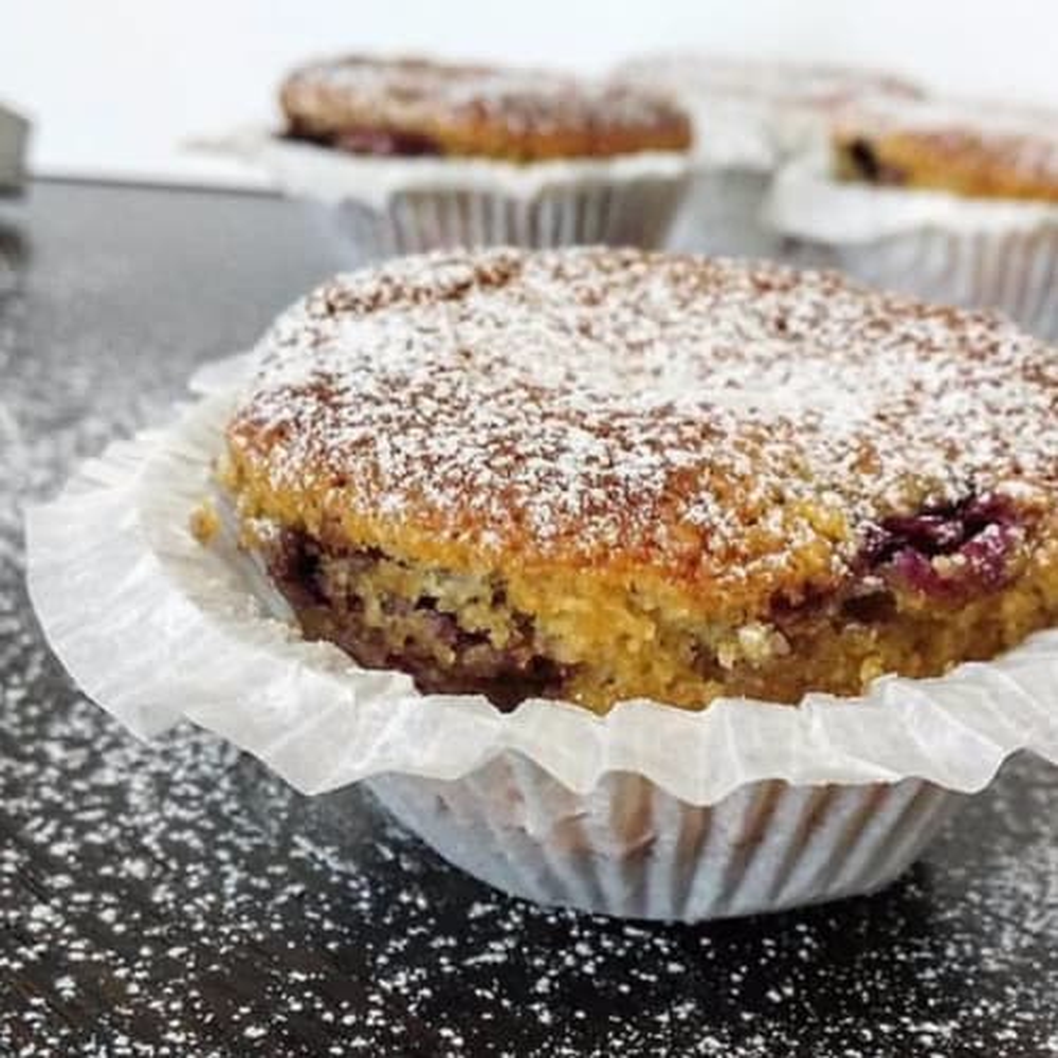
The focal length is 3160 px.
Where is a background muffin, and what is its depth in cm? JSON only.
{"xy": [472, 157], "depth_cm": 47.9}
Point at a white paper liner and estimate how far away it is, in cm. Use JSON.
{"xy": [669, 841], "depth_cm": 30.9}
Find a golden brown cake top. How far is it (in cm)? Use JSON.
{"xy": [475, 111], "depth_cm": 47.9}
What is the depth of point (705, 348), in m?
0.34
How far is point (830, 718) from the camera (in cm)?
30.1
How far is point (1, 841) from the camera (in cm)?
32.2
